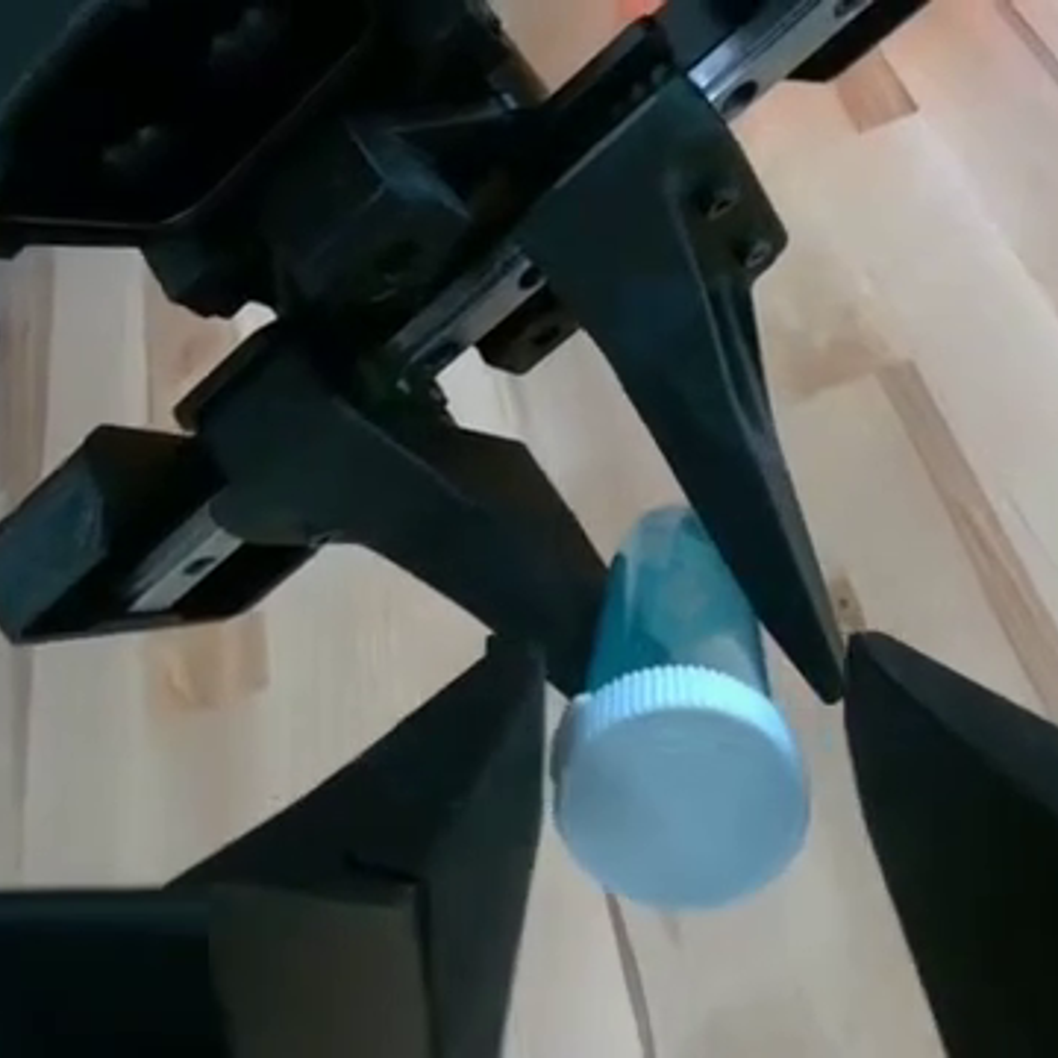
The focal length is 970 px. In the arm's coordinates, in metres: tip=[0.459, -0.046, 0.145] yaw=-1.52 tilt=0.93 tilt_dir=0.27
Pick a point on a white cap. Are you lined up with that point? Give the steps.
White cap: at (680, 792)
Where the gripper would land if lowered straight down: (721, 683)
Offset right in the image ≈ -0.004 m
Offset up in the image ≈ -0.015 m
Image right, in the arm's axes = (cos(yaw), sin(yaw)) = (cos(-1.52), sin(-1.52)) = (0.051, -0.999)
Image up, in the arm's axes = (-sin(yaw), cos(yaw)) = (0.999, 0.051)
Move = offset right · image right + offset up · image up = -0.004 · (0.051, -0.999) + (-0.015) · (0.999, 0.051) = (-0.015, 0.003) m
New position = tip + move = (0.459, -0.046) + (-0.015, 0.003) = (0.444, -0.043) m
Length of the move = √((-0.015)² + 0.003²) = 0.015 m
Lined up (within 0.02 m)? 0.015 < 0.02, so yes
